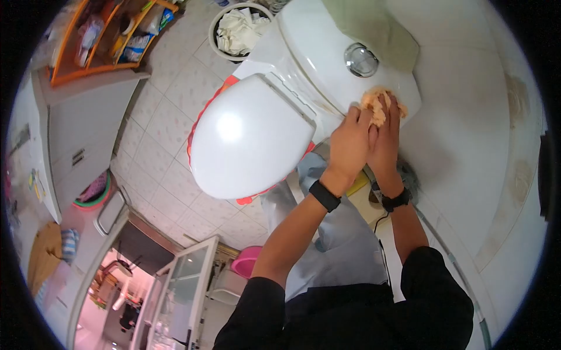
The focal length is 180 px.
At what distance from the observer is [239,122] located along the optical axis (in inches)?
20.63

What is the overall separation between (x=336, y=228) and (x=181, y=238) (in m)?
1.59

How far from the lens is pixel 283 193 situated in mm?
879

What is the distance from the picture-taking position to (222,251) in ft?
5.06

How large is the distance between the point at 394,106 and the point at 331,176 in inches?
7.62

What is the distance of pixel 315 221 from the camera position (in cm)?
29.6

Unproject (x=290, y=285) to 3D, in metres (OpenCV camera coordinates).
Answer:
(0.038, 0.320, 0.462)

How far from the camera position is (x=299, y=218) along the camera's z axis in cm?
29.2

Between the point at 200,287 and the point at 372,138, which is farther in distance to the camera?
the point at 200,287

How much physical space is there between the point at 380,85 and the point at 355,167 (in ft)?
0.56

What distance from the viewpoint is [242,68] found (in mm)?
471

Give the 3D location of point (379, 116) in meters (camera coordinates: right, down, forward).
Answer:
(0.179, -0.106, 0.268)

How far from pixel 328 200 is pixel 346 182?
44 mm

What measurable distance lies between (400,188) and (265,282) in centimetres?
31.0

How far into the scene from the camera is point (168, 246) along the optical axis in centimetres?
156.5

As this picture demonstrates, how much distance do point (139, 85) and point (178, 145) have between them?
511 millimetres

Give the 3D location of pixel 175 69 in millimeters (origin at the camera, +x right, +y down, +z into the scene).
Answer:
(-586, -620, 776)

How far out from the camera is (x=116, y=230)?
1.46 metres

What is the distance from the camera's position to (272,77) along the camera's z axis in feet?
1.61
